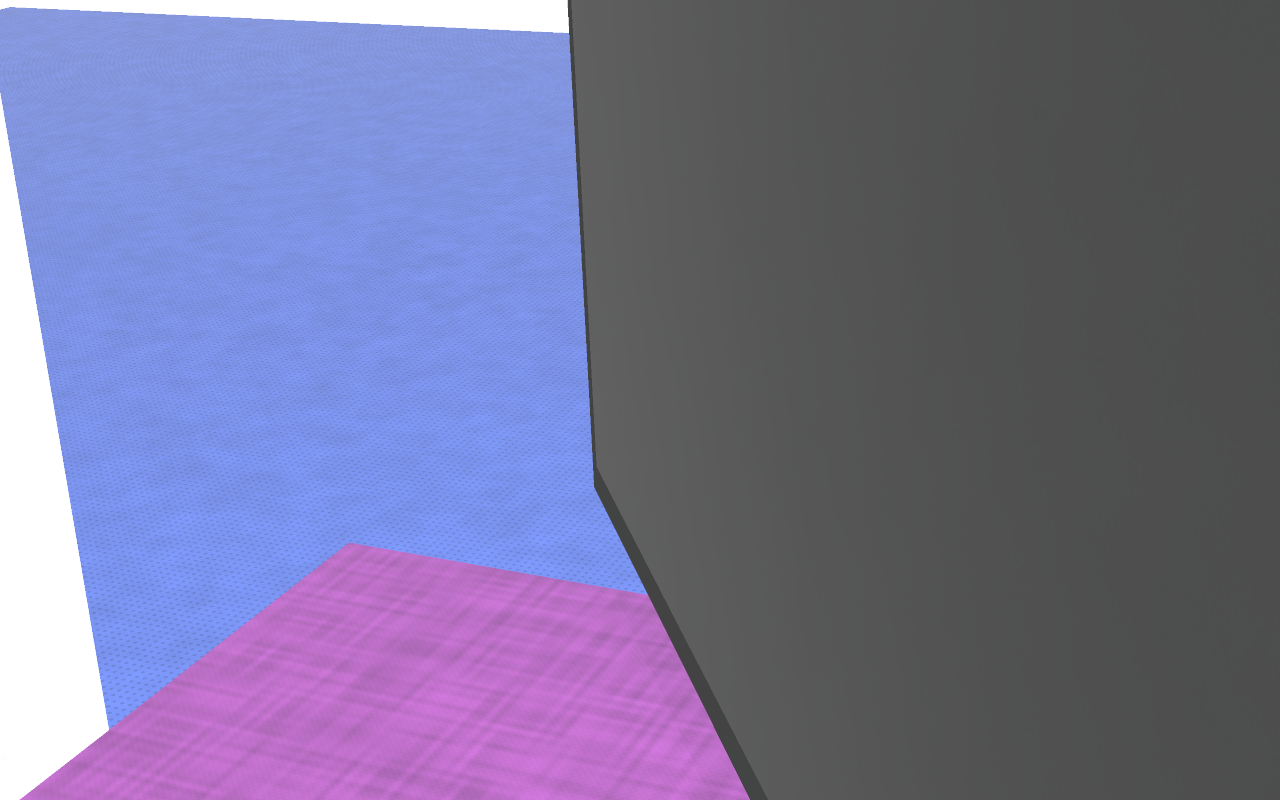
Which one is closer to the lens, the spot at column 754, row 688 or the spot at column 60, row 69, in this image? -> the spot at column 754, row 688
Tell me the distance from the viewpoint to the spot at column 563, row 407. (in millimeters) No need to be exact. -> 2665 millimeters
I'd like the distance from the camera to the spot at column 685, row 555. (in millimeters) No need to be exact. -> 467 millimeters
